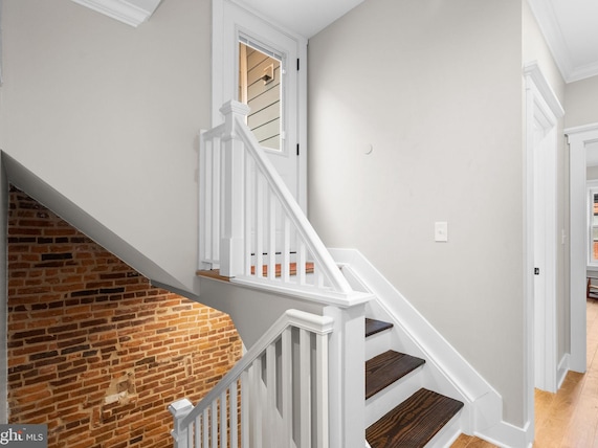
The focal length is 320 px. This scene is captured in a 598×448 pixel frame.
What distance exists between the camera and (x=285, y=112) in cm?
296

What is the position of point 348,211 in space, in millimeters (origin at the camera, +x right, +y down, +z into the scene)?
(420, -103, 2672)

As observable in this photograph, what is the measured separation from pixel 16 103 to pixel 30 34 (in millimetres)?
361

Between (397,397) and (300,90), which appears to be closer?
(397,397)

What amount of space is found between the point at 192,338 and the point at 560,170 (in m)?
3.87

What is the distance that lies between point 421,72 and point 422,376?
207 cm

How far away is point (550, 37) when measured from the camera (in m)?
2.26

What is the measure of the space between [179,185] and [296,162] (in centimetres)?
124

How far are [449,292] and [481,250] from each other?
0.33 meters

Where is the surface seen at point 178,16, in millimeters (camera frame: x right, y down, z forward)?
(-789, -1370, 2121)

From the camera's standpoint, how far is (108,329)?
2.90 metres

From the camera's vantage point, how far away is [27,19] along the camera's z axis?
1.58 m

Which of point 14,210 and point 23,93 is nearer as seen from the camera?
point 23,93

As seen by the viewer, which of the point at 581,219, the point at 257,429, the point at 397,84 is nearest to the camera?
the point at 257,429

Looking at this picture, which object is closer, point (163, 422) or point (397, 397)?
point (397, 397)

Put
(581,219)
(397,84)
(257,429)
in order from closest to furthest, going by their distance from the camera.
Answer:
(257,429), (397,84), (581,219)

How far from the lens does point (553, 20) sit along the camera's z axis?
216cm

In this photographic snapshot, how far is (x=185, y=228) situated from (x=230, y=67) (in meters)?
1.30

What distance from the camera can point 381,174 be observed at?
7.95ft

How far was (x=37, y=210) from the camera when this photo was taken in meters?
2.58

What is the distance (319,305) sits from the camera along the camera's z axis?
1275 mm

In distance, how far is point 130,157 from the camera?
1886 mm

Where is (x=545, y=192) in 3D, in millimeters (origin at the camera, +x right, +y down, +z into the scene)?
(2004, -261, 2511)
